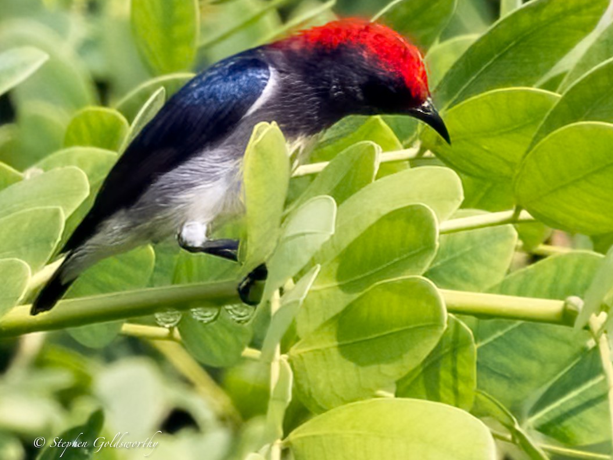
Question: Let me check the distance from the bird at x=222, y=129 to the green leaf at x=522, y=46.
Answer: Approx. 7.4 cm

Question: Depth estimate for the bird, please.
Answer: Approx. 32.6 cm

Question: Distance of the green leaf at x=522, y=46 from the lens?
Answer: Approx. 27.3 cm

